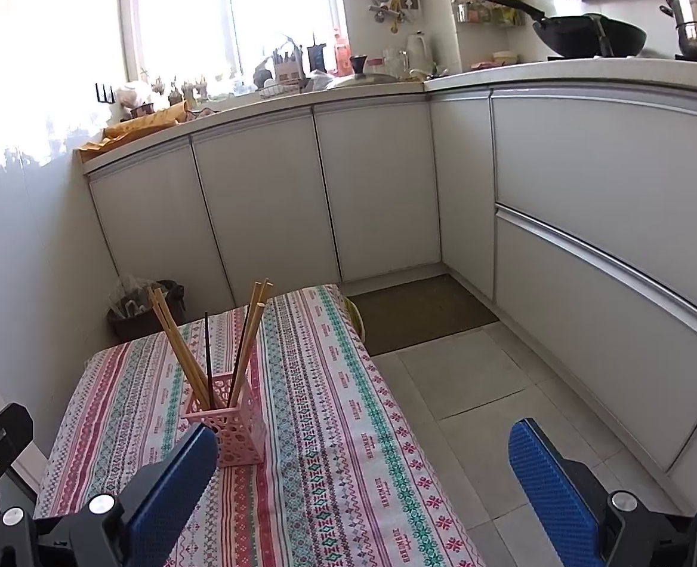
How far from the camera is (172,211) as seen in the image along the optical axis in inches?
43.57

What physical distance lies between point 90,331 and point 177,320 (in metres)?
0.29

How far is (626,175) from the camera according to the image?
474mm

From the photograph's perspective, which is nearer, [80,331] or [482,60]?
[80,331]

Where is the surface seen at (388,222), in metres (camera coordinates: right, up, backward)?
(0.141, 0.218, -1.294)

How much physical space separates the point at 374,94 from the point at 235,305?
87.5 cm

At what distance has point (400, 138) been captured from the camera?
46.32 inches

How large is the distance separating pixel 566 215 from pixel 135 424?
2.958ft

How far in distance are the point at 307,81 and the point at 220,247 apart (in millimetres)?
797

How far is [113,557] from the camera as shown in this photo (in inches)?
1.59

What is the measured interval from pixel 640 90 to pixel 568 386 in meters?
0.73

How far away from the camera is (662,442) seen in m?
0.45

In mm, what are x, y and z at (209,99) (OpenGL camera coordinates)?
(-646, 867, -1474)

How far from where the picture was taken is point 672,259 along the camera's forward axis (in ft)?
1.36

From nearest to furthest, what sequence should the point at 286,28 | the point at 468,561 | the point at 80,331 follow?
the point at 468,561 < the point at 80,331 < the point at 286,28

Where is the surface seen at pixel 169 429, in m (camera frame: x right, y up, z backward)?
(-0.277, -0.214, -0.484)

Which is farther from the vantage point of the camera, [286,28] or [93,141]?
[286,28]

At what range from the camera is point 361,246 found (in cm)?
131.5

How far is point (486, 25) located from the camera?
3.991 ft

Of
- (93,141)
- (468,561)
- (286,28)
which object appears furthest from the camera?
(286,28)

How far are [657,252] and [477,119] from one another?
0.62 m

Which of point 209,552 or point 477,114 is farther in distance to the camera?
point 477,114

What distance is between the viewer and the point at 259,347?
0.65m
